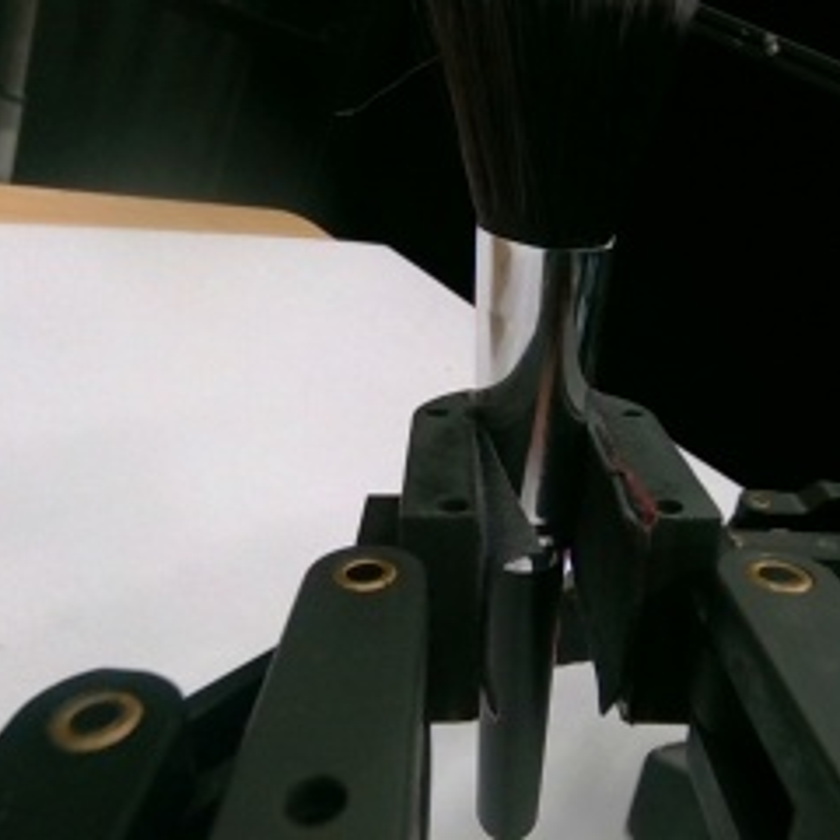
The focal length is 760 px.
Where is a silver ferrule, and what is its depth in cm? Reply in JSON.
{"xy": [540, 285], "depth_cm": 8.3}
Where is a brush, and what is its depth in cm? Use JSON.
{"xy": [558, 64], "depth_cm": 6.8}
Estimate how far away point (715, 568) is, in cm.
7.4
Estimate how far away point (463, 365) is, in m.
0.49
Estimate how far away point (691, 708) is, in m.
0.08
